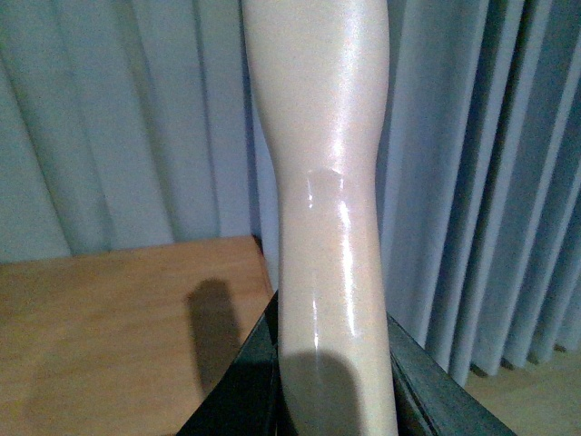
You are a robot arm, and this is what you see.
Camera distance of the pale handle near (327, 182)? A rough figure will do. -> Approximately 8 centimeters.
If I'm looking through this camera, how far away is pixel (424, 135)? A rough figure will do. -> 67 centimeters, roughly.
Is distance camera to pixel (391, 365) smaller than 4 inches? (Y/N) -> Y
